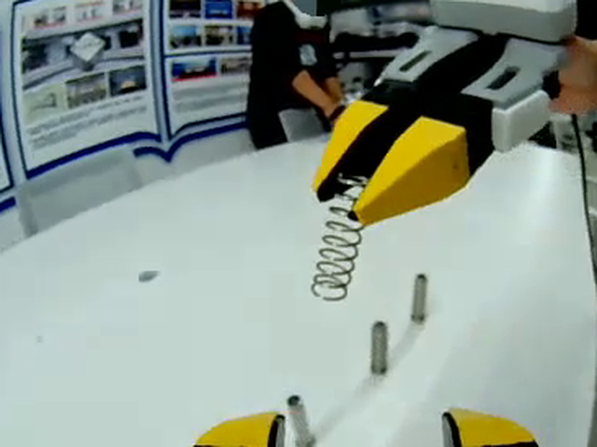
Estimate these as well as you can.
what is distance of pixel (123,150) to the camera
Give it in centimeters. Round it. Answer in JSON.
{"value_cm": 102}
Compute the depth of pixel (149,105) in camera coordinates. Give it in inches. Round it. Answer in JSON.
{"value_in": 81}
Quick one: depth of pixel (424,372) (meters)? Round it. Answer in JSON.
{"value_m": 0.29}
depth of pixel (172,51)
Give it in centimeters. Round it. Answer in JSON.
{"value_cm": 206}
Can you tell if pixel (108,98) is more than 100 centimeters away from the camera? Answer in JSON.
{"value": true}
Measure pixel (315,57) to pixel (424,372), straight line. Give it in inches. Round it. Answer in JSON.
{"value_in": 57}
